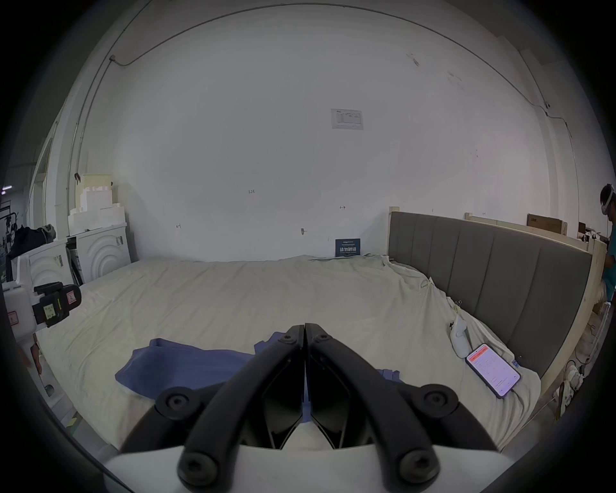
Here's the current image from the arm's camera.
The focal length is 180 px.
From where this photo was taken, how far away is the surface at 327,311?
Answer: Somewhere near 0.563 metres.
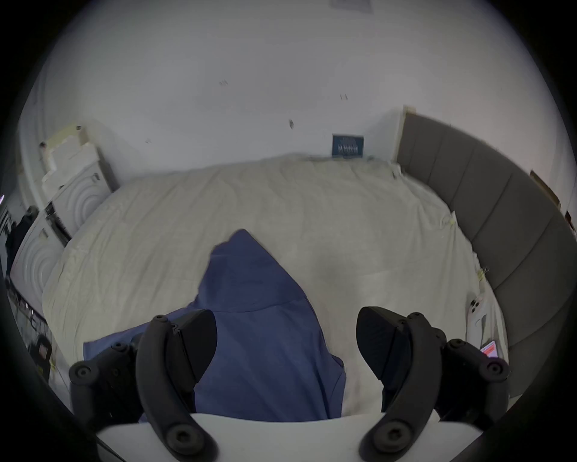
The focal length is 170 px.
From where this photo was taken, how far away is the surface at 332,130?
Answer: Somewhere near 0.786 metres.
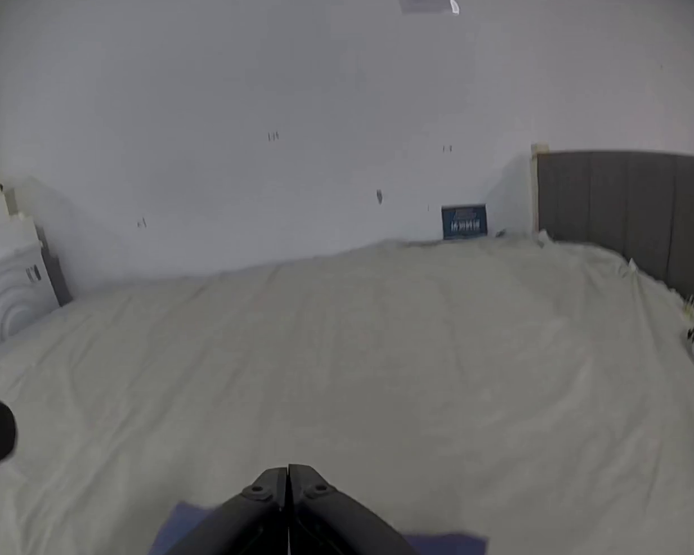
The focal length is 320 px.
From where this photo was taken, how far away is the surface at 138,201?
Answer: Somewhere near 1.140 metres.
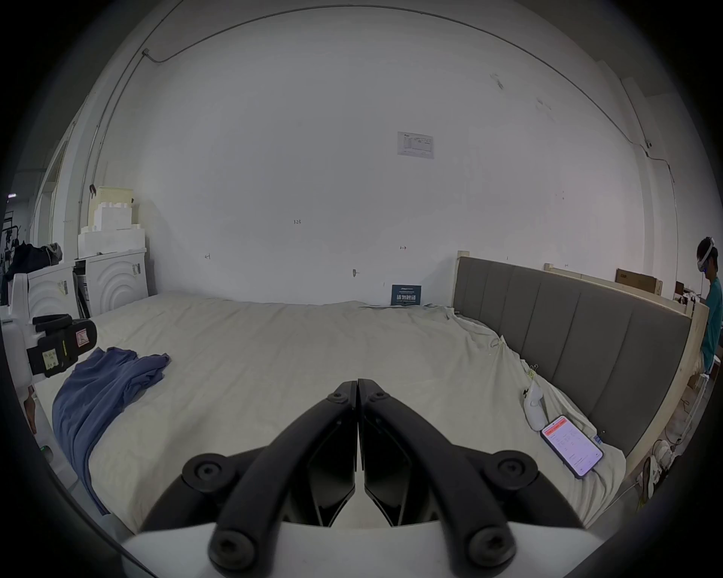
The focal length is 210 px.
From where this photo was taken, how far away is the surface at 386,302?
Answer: Somewhere near 1.247 metres.
